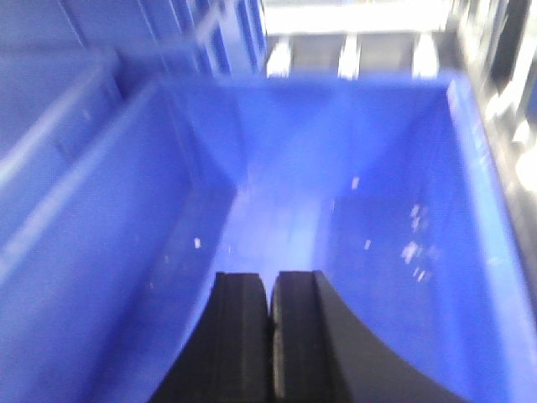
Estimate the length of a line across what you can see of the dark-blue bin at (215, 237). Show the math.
Actual size: about 35.8 cm
Edges: (13, 237), (512, 237)
Size in pixels = 512 - 13 = 499 px
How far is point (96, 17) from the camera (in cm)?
48.3
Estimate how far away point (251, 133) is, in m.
0.52
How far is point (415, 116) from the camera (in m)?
0.46
